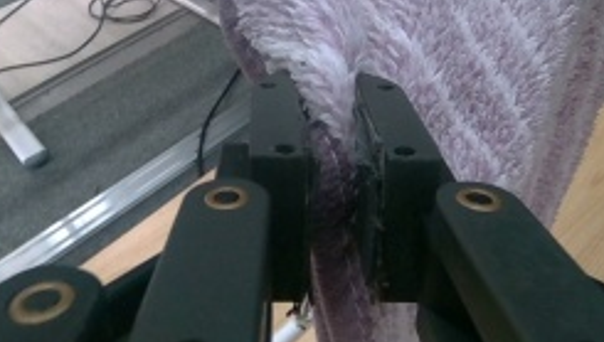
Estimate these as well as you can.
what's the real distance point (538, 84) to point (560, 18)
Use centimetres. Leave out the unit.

2.0

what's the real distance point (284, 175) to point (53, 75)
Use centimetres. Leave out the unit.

180.3

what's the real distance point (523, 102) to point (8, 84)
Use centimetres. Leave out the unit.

180.5

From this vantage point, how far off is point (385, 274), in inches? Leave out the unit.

3.5

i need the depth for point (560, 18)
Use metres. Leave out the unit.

0.146

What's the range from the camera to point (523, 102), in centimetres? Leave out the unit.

14.3

